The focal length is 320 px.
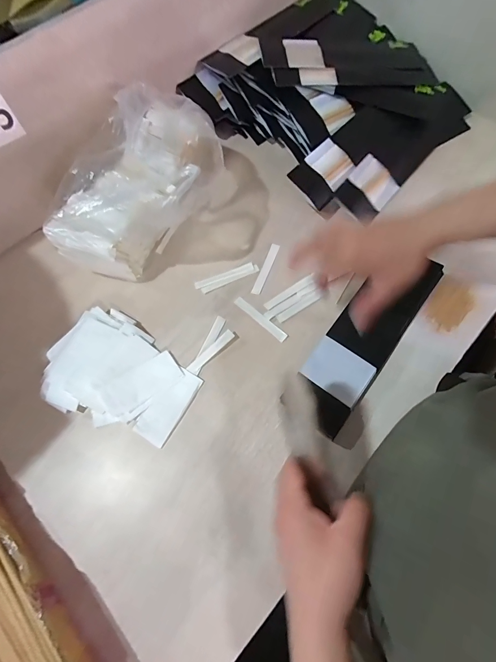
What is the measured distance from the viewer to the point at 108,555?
13.77 inches

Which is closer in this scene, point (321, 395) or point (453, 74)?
point (321, 395)

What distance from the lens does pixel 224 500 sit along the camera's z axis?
1.198 ft

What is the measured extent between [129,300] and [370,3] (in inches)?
26.64

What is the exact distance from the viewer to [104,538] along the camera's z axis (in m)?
0.356

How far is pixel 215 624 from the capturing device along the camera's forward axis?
317 mm

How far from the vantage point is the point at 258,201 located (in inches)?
20.25

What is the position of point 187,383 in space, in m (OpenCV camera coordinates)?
(-0.079, 0.069, 0.416)

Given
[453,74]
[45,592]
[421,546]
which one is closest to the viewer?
[421,546]

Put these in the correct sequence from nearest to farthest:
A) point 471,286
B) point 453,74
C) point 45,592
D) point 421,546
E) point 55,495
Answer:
point 421,546, point 45,592, point 55,495, point 471,286, point 453,74

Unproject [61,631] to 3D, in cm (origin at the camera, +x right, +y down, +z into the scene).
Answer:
(-17.6, 28.3, 29.7)

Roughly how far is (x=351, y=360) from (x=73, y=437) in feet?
1.205

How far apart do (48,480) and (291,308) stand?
0.377 metres

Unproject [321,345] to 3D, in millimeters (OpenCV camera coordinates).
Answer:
(95, 19, 408)

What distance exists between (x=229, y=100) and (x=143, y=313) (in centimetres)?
39.6

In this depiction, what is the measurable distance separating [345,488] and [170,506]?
202mm

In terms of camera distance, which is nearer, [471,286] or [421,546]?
[421,546]

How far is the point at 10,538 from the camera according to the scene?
334 millimetres

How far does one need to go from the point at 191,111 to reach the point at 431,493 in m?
0.534

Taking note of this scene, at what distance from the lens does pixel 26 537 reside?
35.9cm

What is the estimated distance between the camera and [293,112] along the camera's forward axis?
0.515m

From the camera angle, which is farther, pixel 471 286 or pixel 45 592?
pixel 471 286

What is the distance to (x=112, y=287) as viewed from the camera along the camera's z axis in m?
0.478
